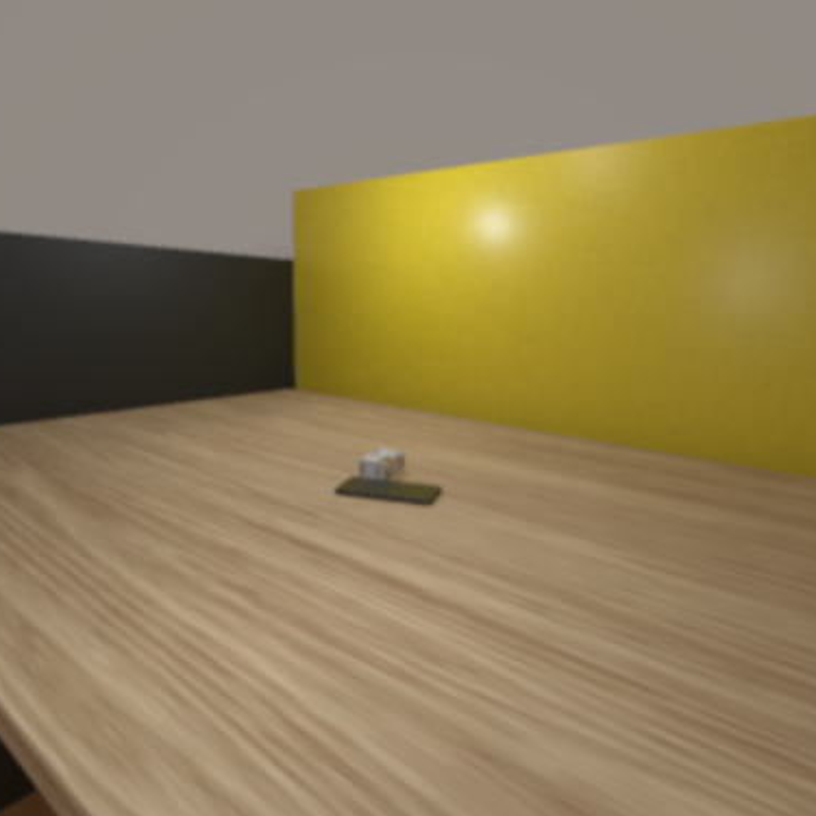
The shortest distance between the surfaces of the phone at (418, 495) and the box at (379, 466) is 11 millimetres.
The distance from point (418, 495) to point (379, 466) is 105 millimetres.
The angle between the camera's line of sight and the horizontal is 10°.
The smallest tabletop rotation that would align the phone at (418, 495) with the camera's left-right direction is 17°.
